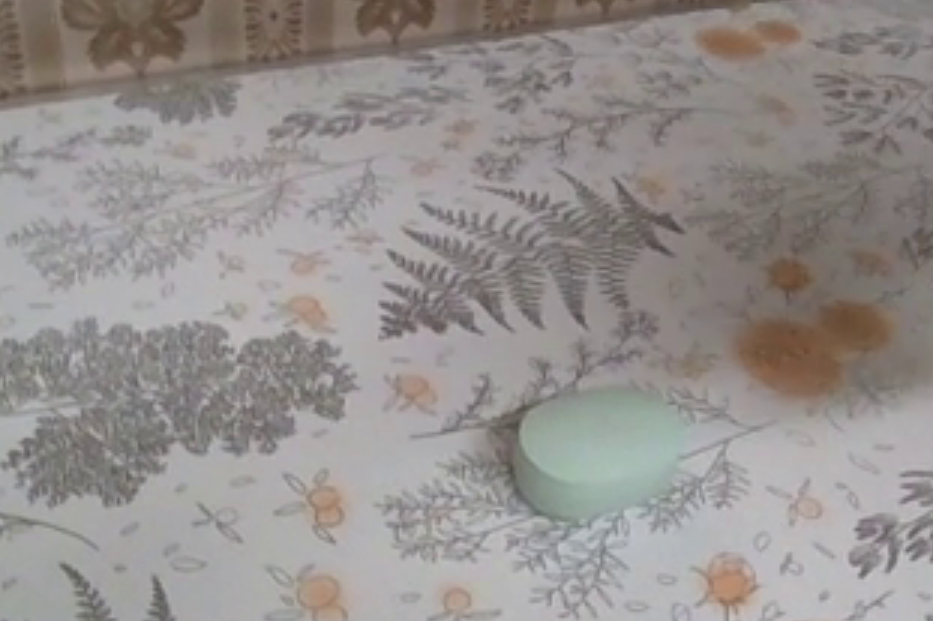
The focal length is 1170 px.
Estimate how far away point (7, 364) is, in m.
0.416
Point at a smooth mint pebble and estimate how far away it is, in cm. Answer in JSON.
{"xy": [601, 445], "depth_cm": 39.2}
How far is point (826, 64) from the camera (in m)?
0.685
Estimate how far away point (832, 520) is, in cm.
41.3
